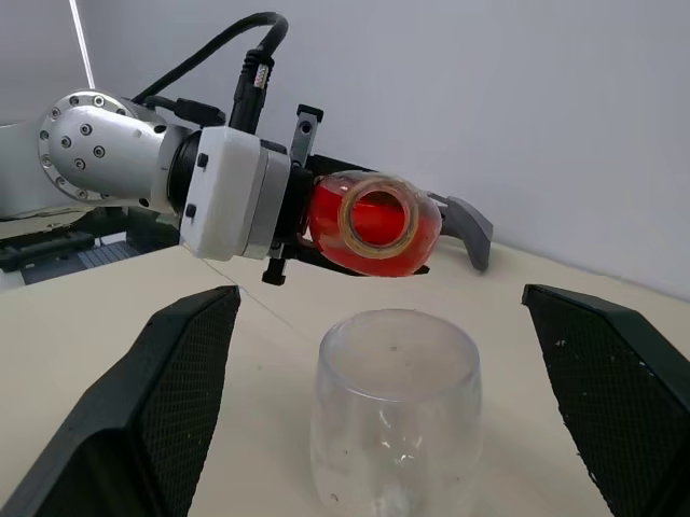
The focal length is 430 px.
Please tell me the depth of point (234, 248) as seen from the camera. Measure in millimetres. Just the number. 163
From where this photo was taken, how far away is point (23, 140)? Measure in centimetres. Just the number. 20.4
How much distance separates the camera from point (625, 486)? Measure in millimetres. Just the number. 68
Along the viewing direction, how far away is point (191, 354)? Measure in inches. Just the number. 2.8
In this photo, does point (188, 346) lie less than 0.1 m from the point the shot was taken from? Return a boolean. true
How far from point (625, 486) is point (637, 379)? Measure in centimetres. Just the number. 1.8
